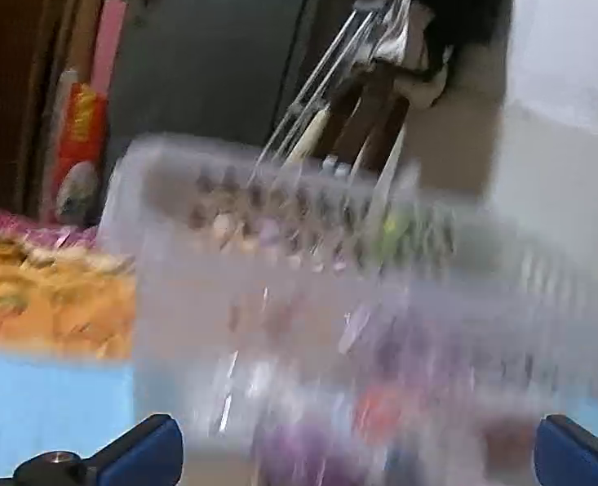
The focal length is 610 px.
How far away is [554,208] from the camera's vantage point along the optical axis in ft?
3.502

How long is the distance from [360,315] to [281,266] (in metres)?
0.037

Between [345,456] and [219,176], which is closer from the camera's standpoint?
[345,456]

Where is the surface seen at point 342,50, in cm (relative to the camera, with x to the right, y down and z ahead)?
(12.8, -60.8, 185.0)

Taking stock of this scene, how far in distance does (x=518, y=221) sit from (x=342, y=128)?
2.543ft

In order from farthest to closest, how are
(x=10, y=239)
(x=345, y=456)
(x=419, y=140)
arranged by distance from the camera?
(x=419, y=140) → (x=10, y=239) → (x=345, y=456)

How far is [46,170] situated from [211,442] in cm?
231.9

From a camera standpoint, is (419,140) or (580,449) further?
(419,140)

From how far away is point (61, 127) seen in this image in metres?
2.264

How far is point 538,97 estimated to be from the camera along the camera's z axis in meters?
1.141

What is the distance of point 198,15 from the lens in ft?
8.041

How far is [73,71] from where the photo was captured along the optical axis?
2.275 meters

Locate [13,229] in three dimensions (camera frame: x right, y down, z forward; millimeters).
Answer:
(-562, -33, 1103)

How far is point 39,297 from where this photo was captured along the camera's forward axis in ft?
2.892

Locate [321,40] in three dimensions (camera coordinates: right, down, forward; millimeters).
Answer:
(83, -878, 2541)

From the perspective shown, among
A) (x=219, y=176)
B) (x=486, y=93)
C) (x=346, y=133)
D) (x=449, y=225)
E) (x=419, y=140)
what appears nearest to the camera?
(x=219, y=176)

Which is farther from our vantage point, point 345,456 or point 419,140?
point 419,140

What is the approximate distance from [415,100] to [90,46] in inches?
60.90

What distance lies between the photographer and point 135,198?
258 mm

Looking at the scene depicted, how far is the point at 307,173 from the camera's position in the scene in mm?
401

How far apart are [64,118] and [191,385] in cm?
227.3

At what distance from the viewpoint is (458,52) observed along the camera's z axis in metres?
1.407

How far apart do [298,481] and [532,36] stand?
119.3cm
